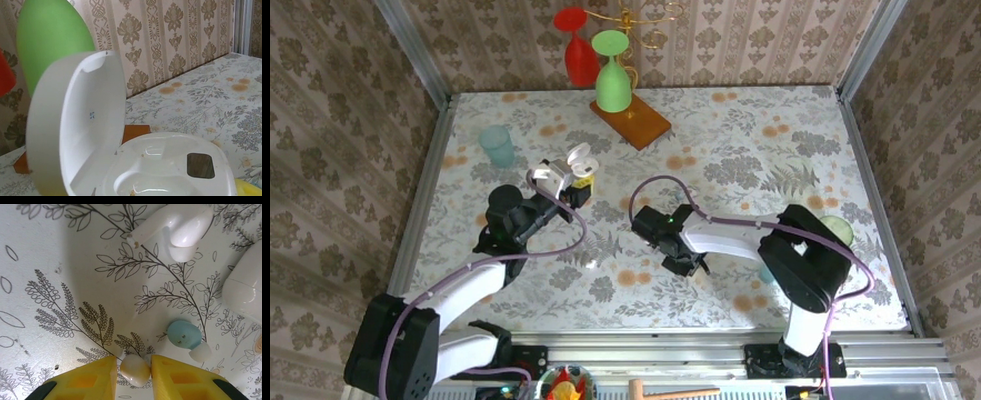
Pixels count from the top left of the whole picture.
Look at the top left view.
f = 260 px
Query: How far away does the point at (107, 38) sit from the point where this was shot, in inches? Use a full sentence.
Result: From where the picture was taken, the point at (107, 38) is about 22.8 in away.
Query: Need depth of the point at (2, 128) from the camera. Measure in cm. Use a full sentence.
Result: The point at (2, 128) is at a depth of 51.5 cm.
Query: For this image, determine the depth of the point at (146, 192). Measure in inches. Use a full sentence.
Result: The distance between the lens and the point at (146, 192) is 2.8 in.
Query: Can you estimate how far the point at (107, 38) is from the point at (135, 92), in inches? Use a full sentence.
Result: The point at (107, 38) lies at a distance from the point at (135, 92) of about 6.3 in.
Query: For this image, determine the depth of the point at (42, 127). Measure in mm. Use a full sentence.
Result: The point at (42, 127) sits 55 mm from the camera.
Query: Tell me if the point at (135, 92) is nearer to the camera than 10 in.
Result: no
